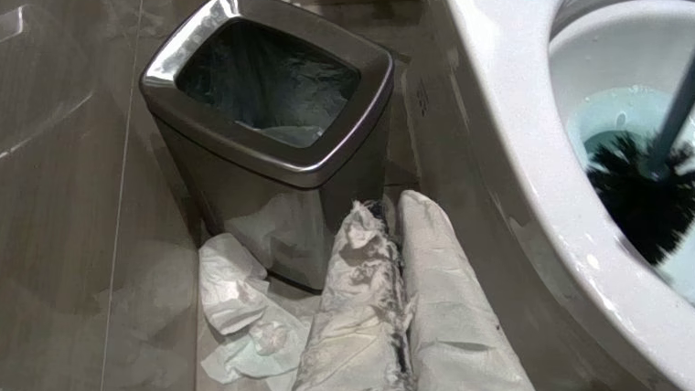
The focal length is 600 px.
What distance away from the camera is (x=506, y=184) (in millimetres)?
405

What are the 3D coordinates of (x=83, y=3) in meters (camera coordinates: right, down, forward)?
(-0.217, -0.158, 0.501)

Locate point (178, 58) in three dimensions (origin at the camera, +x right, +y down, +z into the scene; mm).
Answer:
(-170, -138, 613)

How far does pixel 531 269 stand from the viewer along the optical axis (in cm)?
40.2

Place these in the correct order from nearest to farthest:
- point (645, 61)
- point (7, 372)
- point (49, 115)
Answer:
point (7, 372), point (49, 115), point (645, 61)

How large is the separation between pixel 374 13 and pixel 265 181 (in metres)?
0.604

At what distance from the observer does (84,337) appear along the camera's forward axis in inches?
16.60

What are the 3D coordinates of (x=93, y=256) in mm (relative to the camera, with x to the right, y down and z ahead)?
(-198, 47, 458)

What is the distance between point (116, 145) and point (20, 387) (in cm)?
26.8

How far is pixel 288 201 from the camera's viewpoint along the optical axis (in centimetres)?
58.5

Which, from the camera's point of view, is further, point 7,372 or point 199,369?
point 199,369

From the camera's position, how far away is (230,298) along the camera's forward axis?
74.9cm

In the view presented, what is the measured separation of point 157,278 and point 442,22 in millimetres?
375

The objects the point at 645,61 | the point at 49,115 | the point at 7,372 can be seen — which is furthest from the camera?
the point at 645,61

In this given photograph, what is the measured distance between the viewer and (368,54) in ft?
2.015

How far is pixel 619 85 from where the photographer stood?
575 mm

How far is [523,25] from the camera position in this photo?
461mm

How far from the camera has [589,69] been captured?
1.803 ft

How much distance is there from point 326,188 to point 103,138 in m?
0.203

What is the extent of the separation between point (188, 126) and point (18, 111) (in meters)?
0.213

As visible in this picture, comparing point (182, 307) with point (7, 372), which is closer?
point (7, 372)

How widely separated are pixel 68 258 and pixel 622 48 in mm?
497

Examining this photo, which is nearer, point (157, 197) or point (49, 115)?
point (49, 115)
